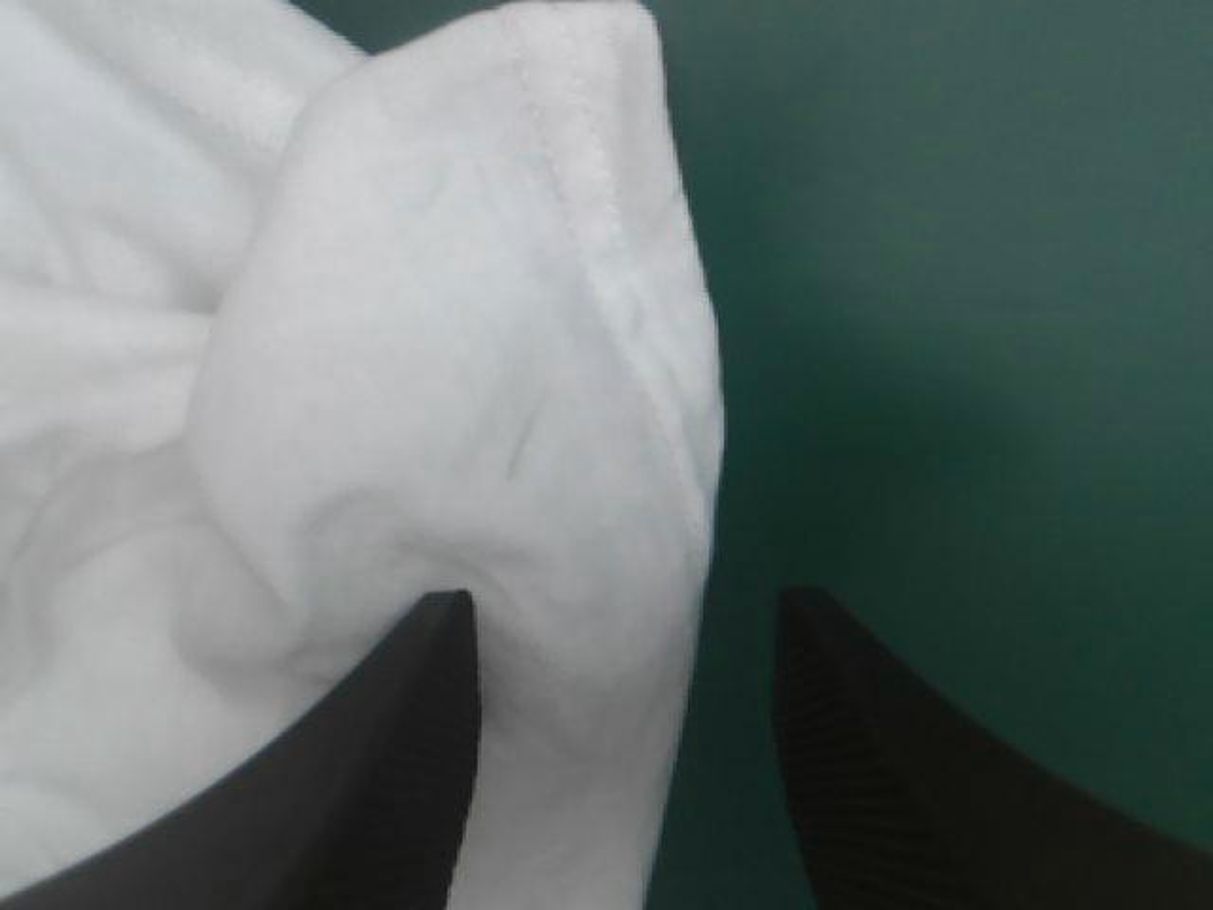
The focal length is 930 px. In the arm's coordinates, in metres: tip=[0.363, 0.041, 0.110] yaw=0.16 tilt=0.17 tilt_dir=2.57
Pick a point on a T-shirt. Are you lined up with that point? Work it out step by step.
T-shirt: at (531, 436)
Where the gripper would land: (623, 621)
Offset right in the picture ≈ -0.013 m
Offset up in the picture ≈ 0.025 m
Picture right, in the arm's axes = (cos(yaw), sin(yaw)) = (cos(0.16), sin(0.16)) = (0.987, 0.159)
Picture up, in the arm's axes = (-sin(yaw), cos(yaw)) = (-0.159, 0.987)
Move = offset right × picture right + offset up × picture up = -0.013 × (0.987, 0.159) + 0.025 × (-0.159, 0.987) = (-0.017, 0.023) m
Goal = tip + move = (0.363, 0.041) + (-0.017, 0.023) = (0.346, 0.064) m
Distance to move = √((-0.017)² + 0.023²) = 0.029 m
Lined up (within 0.02 m)? 0.029 ≥ 0.02, so no
